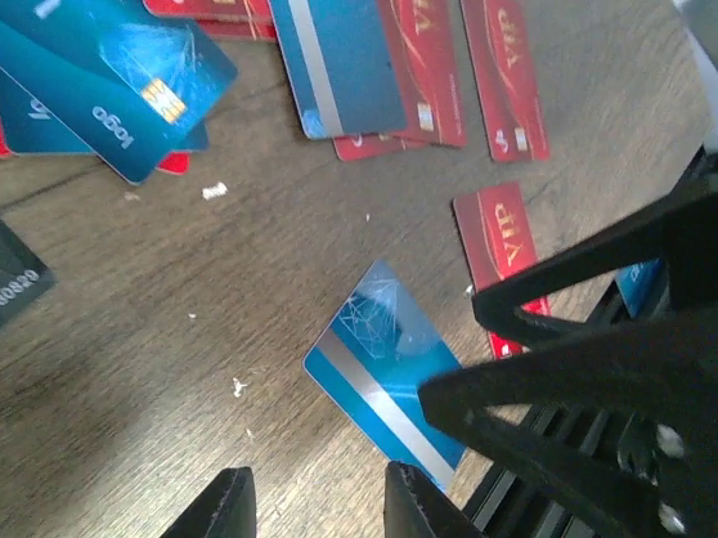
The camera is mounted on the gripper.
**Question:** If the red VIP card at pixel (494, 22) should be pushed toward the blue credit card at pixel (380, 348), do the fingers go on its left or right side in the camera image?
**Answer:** right

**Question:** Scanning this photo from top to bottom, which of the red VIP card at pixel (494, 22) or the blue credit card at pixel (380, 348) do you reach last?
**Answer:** the blue credit card

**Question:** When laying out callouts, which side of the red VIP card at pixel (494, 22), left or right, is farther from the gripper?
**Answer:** right

